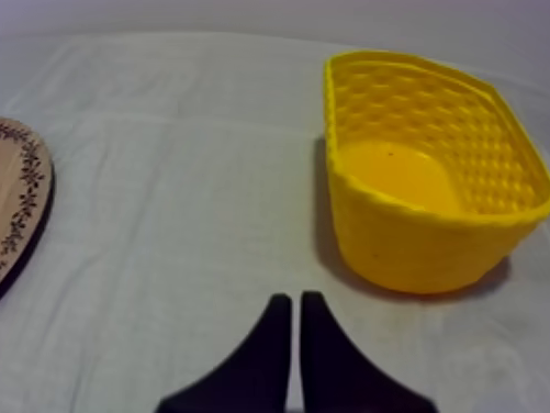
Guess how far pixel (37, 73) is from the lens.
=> approx. 49.9 cm
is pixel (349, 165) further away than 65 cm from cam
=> no
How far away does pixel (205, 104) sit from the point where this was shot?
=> approx. 46.9 cm
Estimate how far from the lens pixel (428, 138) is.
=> approx. 43.3 cm
